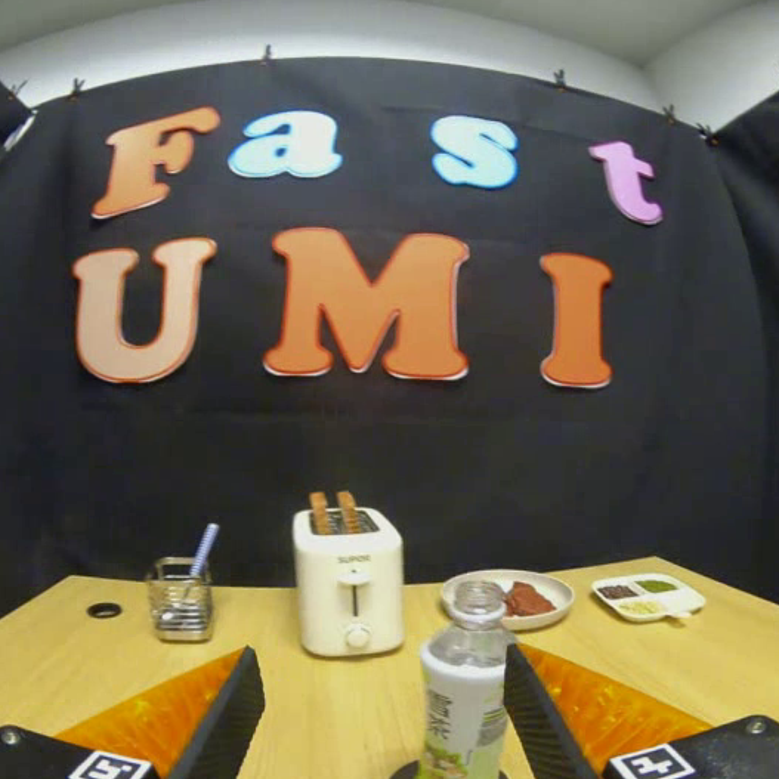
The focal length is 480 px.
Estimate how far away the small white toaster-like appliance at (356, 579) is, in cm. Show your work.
True size ≈ 11.6 cm
Opposite edges: (295, 585), (403, 576)
Size in pixels = √((403 - 295)² + (585 - 576)²) = 108 px
Distance from the camera = focal length · true size / size in pixels = 480 · 11.6 / 108 = 51.6 cm
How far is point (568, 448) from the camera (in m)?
0.888
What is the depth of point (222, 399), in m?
0.797
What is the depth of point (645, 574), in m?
0.695
